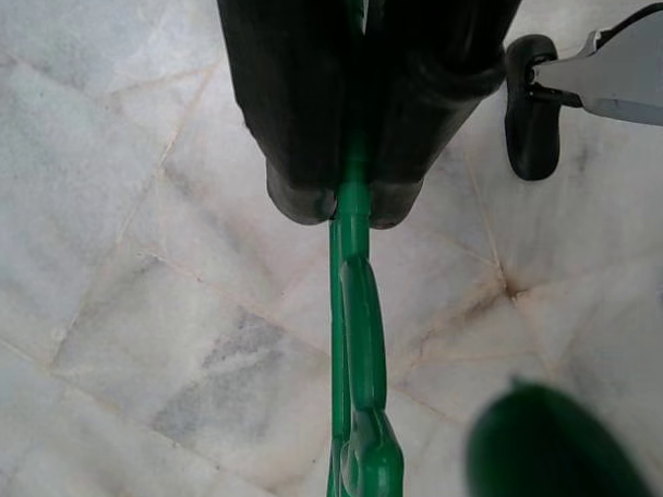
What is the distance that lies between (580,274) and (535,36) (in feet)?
1.110

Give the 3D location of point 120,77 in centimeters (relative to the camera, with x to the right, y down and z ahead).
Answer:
(-29.8, -24.1, 61.1)

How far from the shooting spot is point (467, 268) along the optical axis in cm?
63.9

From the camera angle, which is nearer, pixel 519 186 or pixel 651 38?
pixel 651 38

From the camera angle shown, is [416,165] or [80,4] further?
[80,4]

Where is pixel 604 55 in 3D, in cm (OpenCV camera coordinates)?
(24.6, -17.4, 39.5)

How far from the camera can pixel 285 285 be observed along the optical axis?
646 millimetres

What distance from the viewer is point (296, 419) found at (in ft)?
2.181

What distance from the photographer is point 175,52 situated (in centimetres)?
60.7

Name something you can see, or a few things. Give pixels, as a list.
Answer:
- hanger (352, 348)

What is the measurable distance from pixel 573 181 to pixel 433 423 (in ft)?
1.348

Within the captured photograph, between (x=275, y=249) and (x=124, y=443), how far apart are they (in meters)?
0.391

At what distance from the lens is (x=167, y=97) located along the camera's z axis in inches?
24.17

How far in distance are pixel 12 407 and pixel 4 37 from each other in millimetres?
549

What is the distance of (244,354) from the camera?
2.147 ft

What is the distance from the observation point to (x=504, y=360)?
0.650 metres

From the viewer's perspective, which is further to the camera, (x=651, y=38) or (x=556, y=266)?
(x=556, y=266)

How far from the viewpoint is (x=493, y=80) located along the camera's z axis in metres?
0.071
